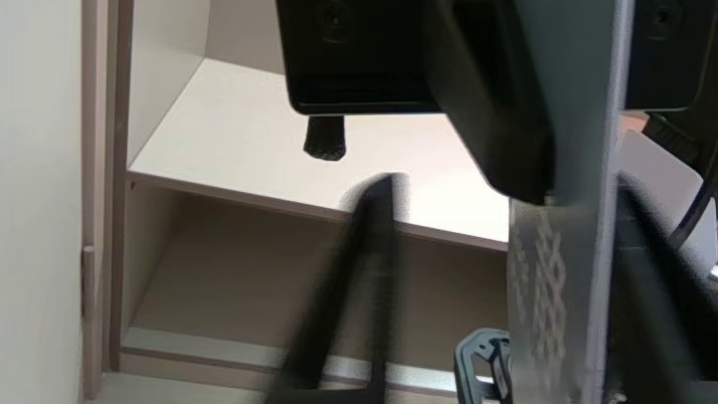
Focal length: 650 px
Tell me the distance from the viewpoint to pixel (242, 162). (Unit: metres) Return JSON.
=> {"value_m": 1.009}
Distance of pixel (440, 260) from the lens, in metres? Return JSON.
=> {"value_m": 1.427}
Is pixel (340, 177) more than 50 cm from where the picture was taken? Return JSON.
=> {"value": true}
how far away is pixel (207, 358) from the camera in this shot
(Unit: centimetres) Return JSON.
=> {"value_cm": 108.3}
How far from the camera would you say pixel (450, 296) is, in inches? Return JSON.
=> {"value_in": 53.1}
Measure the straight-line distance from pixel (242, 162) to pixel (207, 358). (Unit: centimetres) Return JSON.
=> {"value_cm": 33.0}
